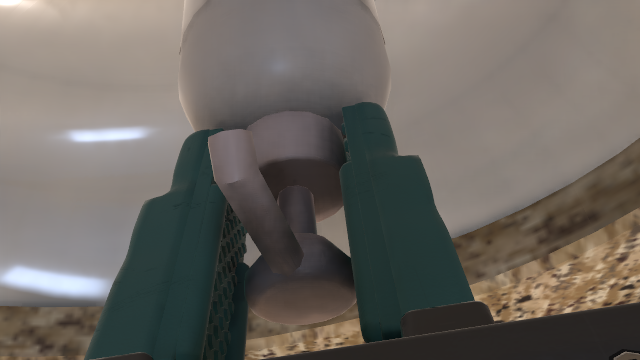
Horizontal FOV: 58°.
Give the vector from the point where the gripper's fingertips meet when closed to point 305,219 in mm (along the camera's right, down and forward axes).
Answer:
(4, 14, -17)

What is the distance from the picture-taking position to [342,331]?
278 millimetres

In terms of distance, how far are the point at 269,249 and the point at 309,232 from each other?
2.4cm

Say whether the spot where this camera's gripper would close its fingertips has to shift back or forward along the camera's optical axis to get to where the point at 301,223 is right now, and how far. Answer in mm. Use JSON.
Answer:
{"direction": "back", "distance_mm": 19}

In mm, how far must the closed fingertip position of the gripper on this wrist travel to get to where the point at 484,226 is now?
148

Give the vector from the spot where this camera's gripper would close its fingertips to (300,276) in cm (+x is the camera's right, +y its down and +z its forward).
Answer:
(0.3, 2.4, -3.5)

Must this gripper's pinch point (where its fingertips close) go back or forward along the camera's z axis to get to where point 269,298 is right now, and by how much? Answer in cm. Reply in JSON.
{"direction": "back", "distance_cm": 3.0}

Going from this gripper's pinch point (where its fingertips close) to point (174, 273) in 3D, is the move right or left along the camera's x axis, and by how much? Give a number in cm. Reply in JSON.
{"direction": "left", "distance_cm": 1.8}

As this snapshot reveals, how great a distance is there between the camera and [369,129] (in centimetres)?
13.1

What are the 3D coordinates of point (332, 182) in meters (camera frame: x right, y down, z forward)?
(0.003, 0.001, 0.143)

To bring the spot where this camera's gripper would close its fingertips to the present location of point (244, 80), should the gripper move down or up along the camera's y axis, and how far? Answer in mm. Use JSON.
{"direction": "up", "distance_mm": 20}

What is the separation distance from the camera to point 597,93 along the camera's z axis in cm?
24.8

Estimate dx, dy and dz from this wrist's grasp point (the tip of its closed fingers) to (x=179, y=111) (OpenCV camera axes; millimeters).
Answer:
(-73, -35, 178)

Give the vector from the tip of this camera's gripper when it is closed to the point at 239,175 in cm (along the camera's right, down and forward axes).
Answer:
(-0.6, 0.4, -5.7)

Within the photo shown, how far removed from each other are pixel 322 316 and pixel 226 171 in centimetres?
5.1

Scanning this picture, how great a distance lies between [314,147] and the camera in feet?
0.452

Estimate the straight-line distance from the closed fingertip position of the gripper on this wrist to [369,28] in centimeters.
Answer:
4.2

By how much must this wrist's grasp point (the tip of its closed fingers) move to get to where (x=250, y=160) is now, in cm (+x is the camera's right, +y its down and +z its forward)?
(-0.4, 0.1, -5.6)

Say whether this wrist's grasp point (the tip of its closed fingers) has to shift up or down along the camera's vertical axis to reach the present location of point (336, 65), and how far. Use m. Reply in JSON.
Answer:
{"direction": "up", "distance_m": 0.024}
